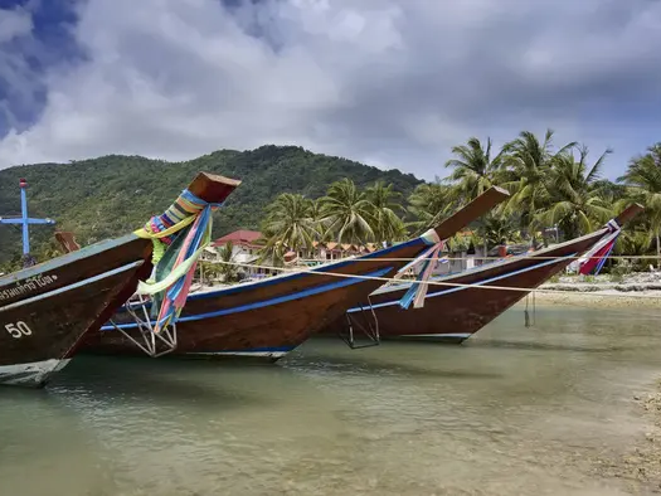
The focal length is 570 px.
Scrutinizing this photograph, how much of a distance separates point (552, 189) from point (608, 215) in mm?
3083

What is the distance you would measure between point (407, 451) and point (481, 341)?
893 cm

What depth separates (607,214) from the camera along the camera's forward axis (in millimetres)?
28922

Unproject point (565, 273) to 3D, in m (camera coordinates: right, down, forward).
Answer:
(13.98, 1.53, 34.05)

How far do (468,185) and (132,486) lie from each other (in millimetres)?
29162

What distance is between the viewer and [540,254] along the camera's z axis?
12.8m

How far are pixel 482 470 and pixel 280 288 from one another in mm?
4849

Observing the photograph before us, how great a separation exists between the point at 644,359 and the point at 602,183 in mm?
25424

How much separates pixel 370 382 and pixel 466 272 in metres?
4.52

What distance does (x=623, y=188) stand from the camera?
1351 inches

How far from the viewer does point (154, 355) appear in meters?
8.52

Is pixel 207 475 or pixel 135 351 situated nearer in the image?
pixel 207 475

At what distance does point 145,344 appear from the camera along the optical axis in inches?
409

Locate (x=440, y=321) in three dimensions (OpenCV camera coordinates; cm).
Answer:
(254, 171, 1327)

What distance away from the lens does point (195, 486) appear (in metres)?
5.15

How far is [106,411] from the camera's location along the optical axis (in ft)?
25.7

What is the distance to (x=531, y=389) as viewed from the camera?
888cm

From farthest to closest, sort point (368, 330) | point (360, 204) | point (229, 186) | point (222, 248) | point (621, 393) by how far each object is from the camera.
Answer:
point (222, 248)
point (360, 204)
point (368, 330)
point (621, 393)
point (229, 186)

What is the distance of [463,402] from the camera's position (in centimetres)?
808

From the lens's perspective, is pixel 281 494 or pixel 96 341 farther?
pixel 96 341

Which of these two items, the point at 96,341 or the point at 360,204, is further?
the point at 360,204

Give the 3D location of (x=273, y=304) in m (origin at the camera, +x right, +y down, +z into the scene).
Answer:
(-0.95, 0.93, 9.53)

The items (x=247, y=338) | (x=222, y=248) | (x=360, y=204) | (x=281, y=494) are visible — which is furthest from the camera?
(x=222, y=248)
